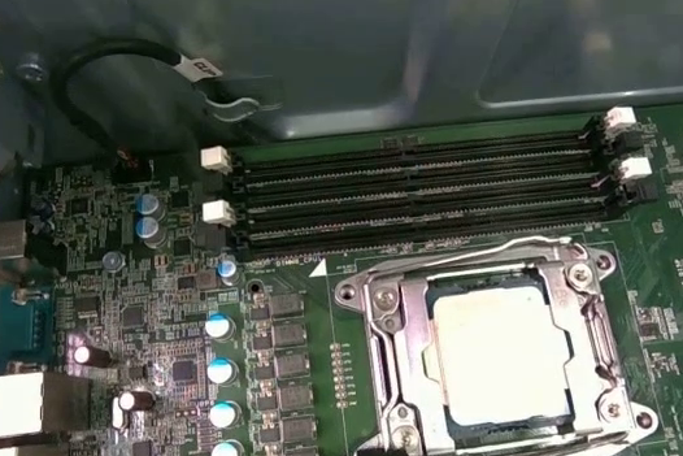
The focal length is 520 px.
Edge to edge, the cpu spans 4.6 cm.
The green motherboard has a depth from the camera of 18.4 cm.
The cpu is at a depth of 17.1 cm.
